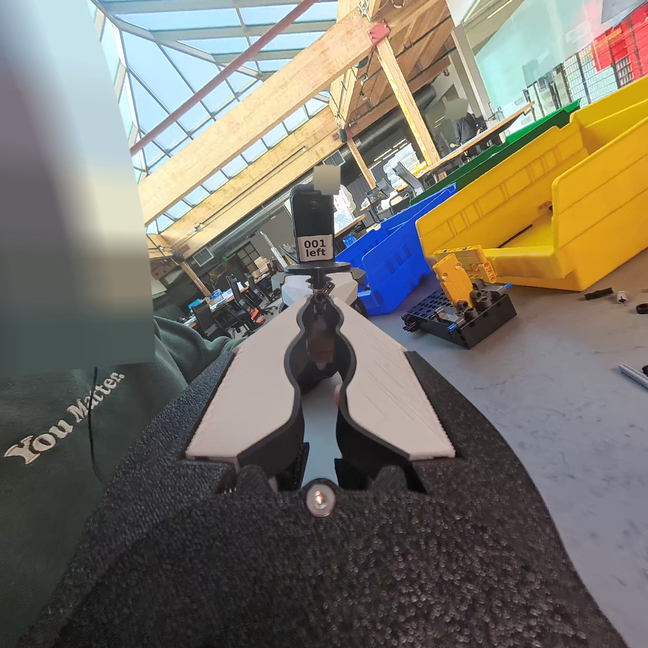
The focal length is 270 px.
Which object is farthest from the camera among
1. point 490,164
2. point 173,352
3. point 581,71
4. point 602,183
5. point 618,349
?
point 581,71

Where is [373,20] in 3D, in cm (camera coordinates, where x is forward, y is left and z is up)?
(406.4, -73.9, 453.3)

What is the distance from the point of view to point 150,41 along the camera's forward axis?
161.49 inches

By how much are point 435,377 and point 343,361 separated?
33mm

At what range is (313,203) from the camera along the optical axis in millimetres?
280

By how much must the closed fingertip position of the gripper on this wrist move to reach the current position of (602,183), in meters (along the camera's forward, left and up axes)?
(0.049, -0.207, 0.090)

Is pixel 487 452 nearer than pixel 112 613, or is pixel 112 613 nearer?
pixel 112 613

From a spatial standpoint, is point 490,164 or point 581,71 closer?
point 490,164

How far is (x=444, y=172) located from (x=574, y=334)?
4238mm

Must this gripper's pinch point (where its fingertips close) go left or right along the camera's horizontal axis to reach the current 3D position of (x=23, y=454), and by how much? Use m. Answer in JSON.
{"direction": "left", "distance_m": 0.200}

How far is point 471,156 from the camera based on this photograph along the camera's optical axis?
3.037 metres

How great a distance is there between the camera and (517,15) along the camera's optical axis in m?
3.836

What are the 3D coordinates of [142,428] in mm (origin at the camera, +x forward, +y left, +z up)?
(255, 170, -98)

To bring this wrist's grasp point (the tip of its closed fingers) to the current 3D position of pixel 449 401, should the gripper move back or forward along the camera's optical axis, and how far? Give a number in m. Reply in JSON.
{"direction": "back", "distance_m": 0.076}

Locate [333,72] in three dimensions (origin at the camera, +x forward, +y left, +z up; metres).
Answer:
(4.235, -0.155, 3.914)

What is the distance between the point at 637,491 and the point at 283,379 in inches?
6.34

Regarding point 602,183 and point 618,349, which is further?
point 602,183

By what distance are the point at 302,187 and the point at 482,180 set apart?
287mm

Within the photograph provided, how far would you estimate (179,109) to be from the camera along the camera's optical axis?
4223 millimetres

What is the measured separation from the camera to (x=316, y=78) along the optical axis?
13.990ft

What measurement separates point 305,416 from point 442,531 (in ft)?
0.954

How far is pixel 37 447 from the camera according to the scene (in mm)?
189

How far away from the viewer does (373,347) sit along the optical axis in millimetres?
97

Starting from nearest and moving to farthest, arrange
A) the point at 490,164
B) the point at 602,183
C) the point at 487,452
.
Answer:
the point at 487,452, the point at 602,183, the point at 490,164

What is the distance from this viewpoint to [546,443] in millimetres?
153

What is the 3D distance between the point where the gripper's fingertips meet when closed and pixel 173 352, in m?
0.323

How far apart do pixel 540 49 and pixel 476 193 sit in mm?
5762
